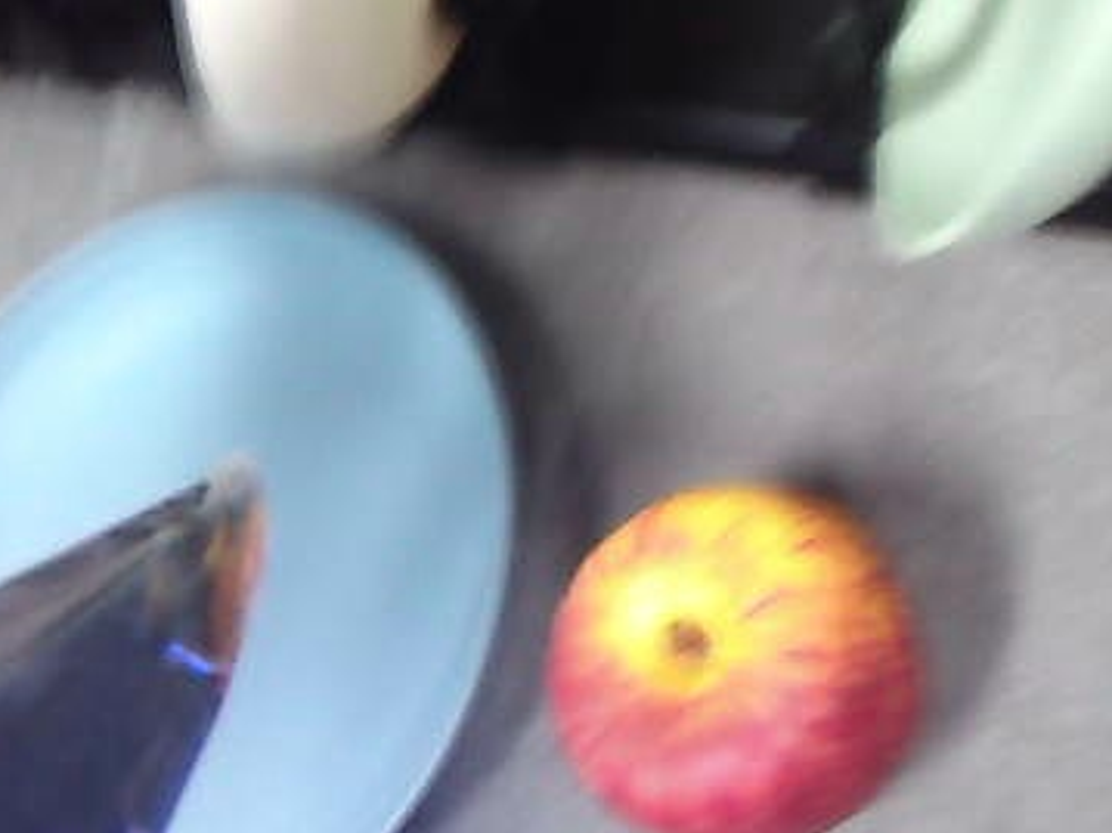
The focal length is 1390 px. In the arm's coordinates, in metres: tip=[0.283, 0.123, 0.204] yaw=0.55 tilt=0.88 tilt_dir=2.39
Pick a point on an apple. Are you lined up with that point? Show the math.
Apple: at (735, 664)
Where the gripper would land if lowered vertically: (1015, 751)
Gap right in the image: about -0.042 m
Gap up in the image: about 0.009 m
Image right, in the arm's axes = (cos(yaw), sin(yaw)) = (cos(0.55), sin(0.55)) = (0.853, 0.523)
Image up, in the arm's axes = (-sin(yaw), cos(yaw)) = (-0.523, 0.853)
Move = gap right * image right + gap up * image up = -0.042 * (0.853, 0.523) + 0.009 * (-0.523, 0.853) = (-0.041, -0.014) m
Goal = tip + move = (0.283, 0.123) + (-0.041, -0.014) = (0.242, 0.109) m
Length of the move = sqrt((-0.041)^2 + (-0.014)^2) = 0.043 m
Lined up (within 0.02 m)? 0.043 >= 0.02, so no
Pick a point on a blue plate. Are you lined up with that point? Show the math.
Blue plate: at (342, 459)
Where the gripper would land if lowered vertically: (1015, 751)
Gap right in the image: about -0.173 m
Gap up in the image: about 0.078 m
Image right, in the arm's axes = (cos(yaw), sin(yaw)) = (cos(0.55), sin(0.55)) = (0.853, 0.523)
Image up, in the arm's axes = (-sin(yaw), cos(yaw)) = (-0.523, 0.853)
Move = gap right * image right + gap up * image up = -0.173 * (0.853, 0.523) + 0.078 * (-0.523, 0.853) = (-0.188, -0.024) m
Goal = tip + move = (0.283, 0.123) + (-0.188, -0.024) = (0.095, 0.099) m
Length of the move = sqrt((-0.188)^2 + (-0.024)^2) = 0.190 m
Lined up (within 0.02 m)? 0.190 >= 0.02, so no
